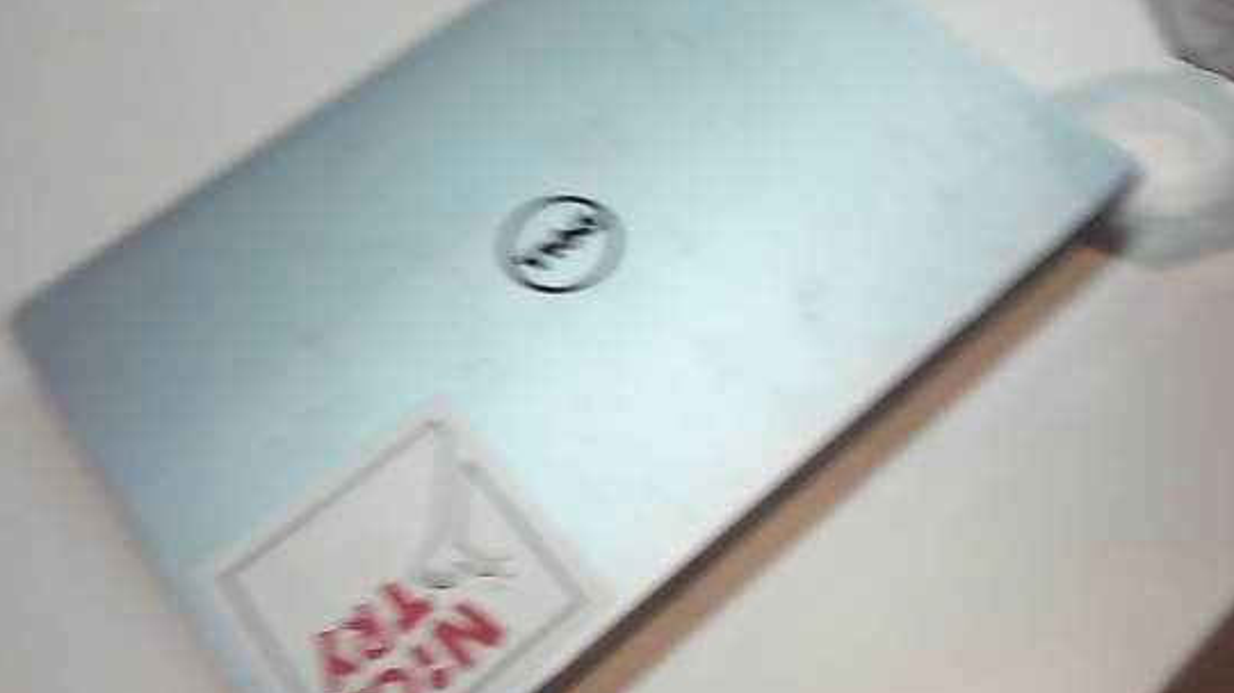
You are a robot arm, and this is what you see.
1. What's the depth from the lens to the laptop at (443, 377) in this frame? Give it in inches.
13.1 inches
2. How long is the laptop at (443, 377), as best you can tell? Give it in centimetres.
31.8 centimetres
